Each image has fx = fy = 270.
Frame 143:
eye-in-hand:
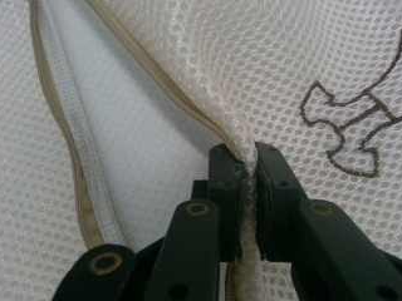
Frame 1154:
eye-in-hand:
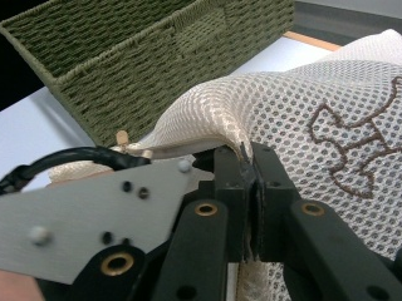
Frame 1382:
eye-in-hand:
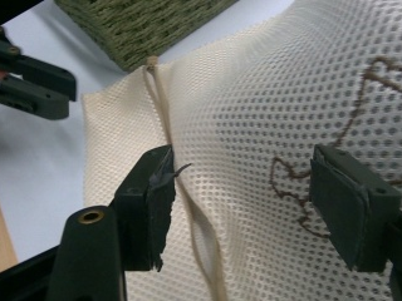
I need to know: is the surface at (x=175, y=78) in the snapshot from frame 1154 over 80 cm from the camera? nope
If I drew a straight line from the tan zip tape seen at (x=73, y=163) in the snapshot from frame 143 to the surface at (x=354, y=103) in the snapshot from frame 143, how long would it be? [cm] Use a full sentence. The tan zip tape seen at (x=73, y=163) in the snapshot from frame 143 and the surface at (x=354, y=103) in the snapshot from frame 143 are 13.2 cm apart.
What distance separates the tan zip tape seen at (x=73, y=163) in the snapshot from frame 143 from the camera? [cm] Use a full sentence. The range from the camera to the tan zip tape seen at (x=73, y=163) in the snapshot from frame 143 is 12.4 cm.
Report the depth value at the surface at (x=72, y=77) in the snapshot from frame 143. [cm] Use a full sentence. The depth of the surface at (x=72, y=77) in the snapshot from frame 143 is 12.7 cm.
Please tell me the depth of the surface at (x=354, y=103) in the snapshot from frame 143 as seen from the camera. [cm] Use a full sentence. Judging by eye, the surface at (x=354, y=103) in the snapshot from frame 143 is 12.4 cm from the camera.
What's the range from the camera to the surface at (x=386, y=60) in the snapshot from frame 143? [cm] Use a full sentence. The z-distance from the camera to the surface at (x=386, y=60) in the snapshot from frame 143 is 12.6 cm.
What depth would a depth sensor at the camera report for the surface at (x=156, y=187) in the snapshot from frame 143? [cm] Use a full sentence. Looking through the camera, the surface at (x=156, y=187) in the snapshot from frame 143 is about 10.3 cm away.
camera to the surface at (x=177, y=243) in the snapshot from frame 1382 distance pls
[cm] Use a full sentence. In camera coordinates, the surface at (x=177, y=243) in the snapshot from frame 1382 has a depth of 18.3 cm.
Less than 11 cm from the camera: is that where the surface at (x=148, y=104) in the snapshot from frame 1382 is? nope
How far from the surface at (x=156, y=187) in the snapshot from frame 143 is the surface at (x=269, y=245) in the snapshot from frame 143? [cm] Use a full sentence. The actual distance between the surface at (x=269, y=245) in the snapshot from frame 143 and the surface at (x=156, y=187) in the snapshot from frame 143 is close to 4.6 cm.
